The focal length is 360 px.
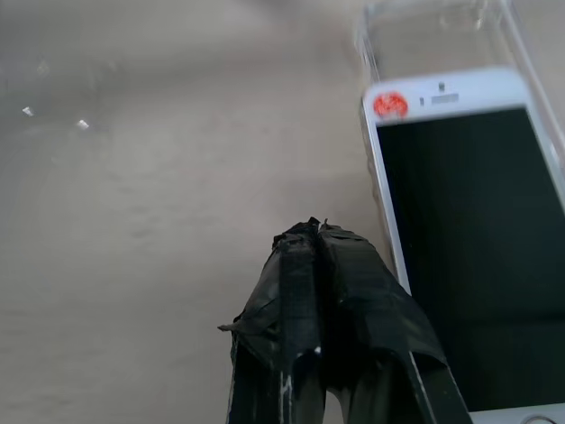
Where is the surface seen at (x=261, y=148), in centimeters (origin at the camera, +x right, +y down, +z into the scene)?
(-0.8, -2.5, 13.8)

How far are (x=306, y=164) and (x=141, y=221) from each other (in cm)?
6.6

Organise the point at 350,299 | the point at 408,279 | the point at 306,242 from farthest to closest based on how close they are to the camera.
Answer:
1. the point at 408,279
2. the point at 306,242
3. the point at 350,299

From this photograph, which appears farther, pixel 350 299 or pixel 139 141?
pixel 139 141

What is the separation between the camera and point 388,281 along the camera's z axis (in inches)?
2.61

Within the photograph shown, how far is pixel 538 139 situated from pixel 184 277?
0.13m

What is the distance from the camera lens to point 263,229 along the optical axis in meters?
0.13

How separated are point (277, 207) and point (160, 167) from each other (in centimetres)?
5.1

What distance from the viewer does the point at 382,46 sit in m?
0.14

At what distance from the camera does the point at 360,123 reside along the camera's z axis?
0.443ft

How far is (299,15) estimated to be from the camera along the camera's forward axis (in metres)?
0.15

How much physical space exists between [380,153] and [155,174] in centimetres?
8.6

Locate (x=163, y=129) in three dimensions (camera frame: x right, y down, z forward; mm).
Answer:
(-49, -34, 146)

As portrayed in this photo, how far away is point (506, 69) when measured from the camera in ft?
0.42

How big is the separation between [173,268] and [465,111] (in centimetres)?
11.7

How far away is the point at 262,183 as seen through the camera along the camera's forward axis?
0.13m

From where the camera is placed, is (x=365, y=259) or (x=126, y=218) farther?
(x=126, y=218)

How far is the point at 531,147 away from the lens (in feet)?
0.39

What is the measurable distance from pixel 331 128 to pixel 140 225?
0.08 meters

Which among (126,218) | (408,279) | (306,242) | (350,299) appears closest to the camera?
(350,299)

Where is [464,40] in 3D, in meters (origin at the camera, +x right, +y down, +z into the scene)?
(0.072, -0.068, 0.140)

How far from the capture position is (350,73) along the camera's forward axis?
0.14m

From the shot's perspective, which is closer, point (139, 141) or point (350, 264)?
point (350, 264)
